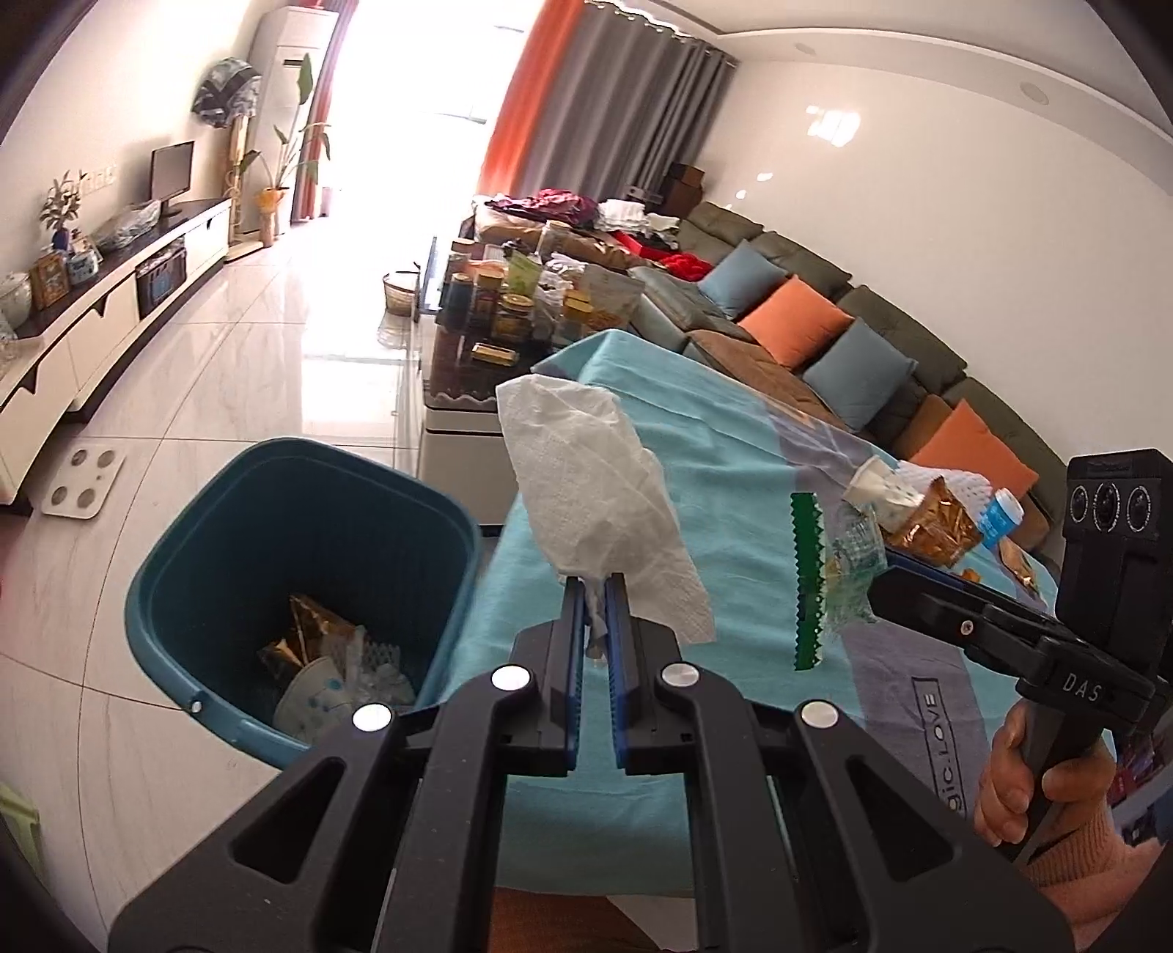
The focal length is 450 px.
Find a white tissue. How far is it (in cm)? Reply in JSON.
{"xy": [592, 487], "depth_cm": 15.0}
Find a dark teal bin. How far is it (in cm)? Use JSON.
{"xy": [320, 520], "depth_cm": 29.8}
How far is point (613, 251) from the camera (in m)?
2.372
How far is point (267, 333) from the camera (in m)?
1.490
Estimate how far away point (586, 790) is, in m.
0.134
